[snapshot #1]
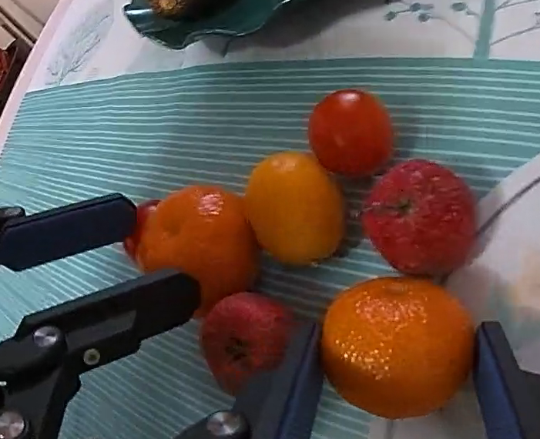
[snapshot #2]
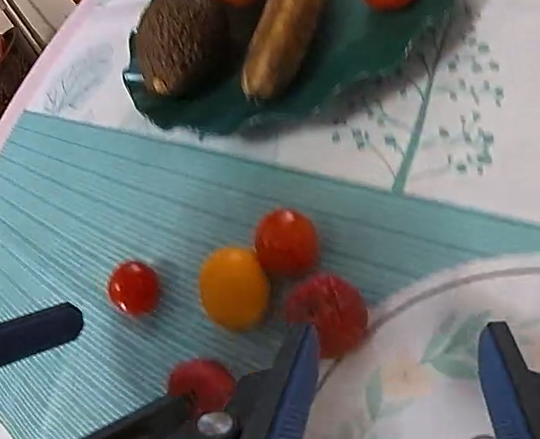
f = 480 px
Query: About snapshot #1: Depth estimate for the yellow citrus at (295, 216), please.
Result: 14.2 centimetres, roughly.
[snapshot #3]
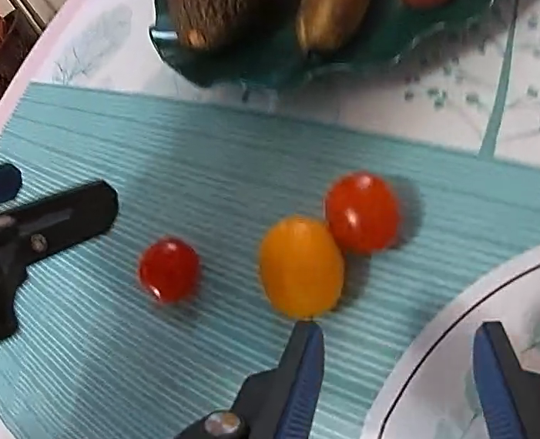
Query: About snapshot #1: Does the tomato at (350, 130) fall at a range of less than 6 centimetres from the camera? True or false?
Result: false
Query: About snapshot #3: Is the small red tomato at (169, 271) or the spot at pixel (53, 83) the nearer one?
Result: The small red tomato at (169, 271).
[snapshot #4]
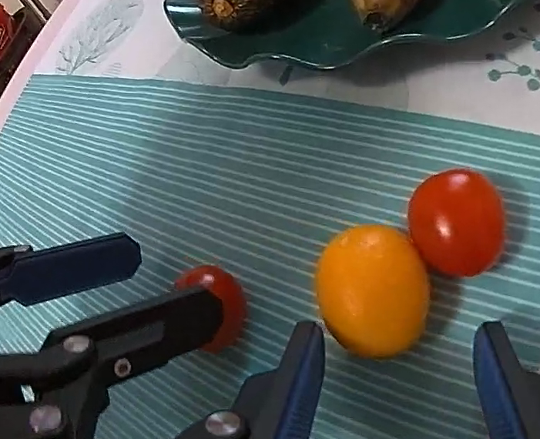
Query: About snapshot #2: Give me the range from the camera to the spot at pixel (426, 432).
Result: Approximately 16.2 centimetres.
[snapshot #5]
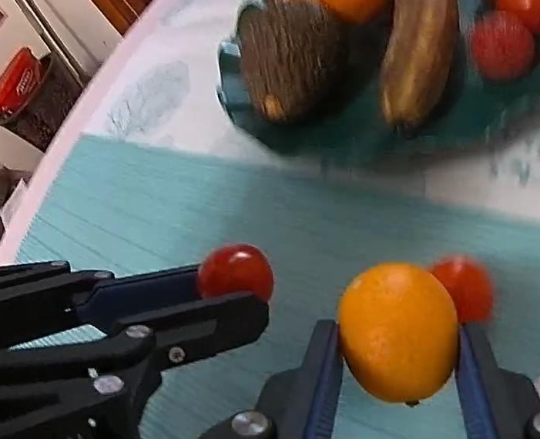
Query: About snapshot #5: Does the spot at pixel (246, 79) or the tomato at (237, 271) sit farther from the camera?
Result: That's the spot at pixel (246, 79).
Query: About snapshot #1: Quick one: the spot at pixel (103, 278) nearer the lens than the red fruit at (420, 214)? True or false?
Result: false
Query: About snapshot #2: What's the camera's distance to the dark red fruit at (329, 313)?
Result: 17.5 centimetres.
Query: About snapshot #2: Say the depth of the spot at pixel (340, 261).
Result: I'd estimate 20.9 centimetres.
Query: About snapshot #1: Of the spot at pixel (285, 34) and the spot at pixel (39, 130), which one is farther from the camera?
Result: I'd go with the spot at pixel (39, 130).
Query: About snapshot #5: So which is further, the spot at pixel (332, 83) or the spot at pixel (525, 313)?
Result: That would be the spot at pixel (332, 83).
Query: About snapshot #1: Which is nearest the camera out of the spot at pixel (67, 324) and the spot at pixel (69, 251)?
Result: It's the spot at pixel (67, 324).
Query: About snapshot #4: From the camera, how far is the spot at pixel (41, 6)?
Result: Depth: 123.8 centimetres.
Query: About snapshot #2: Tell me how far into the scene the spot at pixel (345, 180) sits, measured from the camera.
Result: 22.5 centimetres or so.
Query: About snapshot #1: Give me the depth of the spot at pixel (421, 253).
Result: About 11.9 centimetres.
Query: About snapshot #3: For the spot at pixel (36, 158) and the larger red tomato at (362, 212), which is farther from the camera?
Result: It's the spot at pixel (36, 158).
